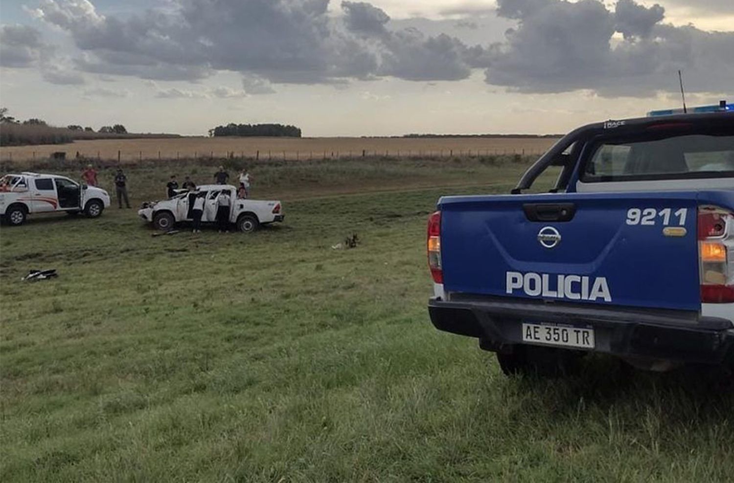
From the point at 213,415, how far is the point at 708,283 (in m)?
3.57

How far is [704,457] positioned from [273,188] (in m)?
35.7

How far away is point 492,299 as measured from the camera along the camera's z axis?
13.8 ft

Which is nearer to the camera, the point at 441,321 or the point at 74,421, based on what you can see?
the point at 441,321

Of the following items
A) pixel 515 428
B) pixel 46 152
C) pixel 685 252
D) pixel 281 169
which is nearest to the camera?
pixel 685 252

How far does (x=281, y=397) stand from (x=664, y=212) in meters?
3.27

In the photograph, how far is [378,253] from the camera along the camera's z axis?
60.3 feet

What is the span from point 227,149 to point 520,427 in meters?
74.6

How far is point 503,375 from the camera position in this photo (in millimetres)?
5152

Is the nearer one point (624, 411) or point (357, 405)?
point (624, 411)

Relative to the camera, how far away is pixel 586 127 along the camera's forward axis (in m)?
5.14

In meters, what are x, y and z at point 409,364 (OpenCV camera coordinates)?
(0.35, 1.01, 6.04)

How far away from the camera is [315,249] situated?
20766mm

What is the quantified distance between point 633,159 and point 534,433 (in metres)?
2.13

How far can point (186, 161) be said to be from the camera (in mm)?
53750

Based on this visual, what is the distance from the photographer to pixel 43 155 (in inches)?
2203

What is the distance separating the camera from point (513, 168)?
56.0 m

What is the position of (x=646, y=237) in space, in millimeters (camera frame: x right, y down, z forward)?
(1320, -20, 3488)

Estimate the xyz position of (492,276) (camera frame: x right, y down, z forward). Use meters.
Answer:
(0.70, 0.20, 4.16)

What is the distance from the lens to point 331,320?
412 inches

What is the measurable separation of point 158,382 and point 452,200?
4.62 metres

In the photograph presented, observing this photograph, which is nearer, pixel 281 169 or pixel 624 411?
pixel 624 411

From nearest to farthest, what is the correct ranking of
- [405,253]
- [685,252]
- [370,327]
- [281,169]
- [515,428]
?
1. [685,252]
2. [515,428]
3. [370,327]
4. [405,253]
5. [281,169]
